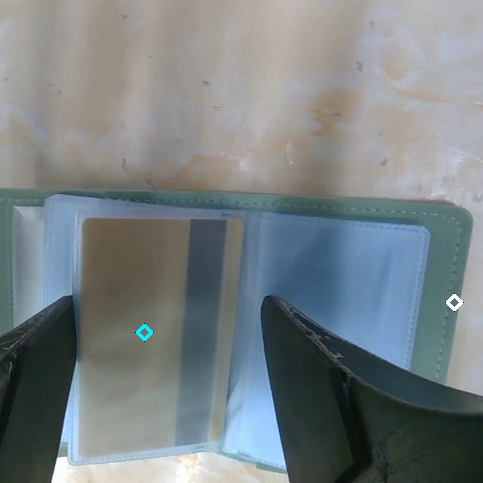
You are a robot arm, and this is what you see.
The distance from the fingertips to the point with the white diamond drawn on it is nine centimetres.
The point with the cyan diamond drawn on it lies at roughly fourteen centimetres from the camera.
